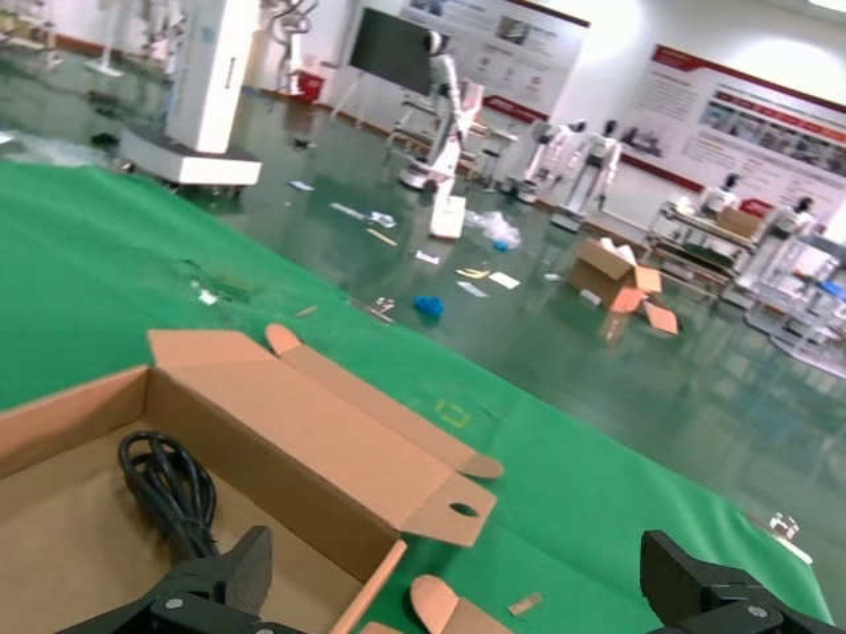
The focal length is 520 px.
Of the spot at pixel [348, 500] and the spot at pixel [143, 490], the spot at pixel [348, 500] is higher.
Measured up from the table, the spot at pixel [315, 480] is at 5 centimeters.
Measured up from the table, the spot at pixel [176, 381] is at 5 centimeters.
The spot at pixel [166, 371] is 5 centimeters above the table.
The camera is 31 centimeters above the table.
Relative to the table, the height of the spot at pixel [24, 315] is 0 centimeters.
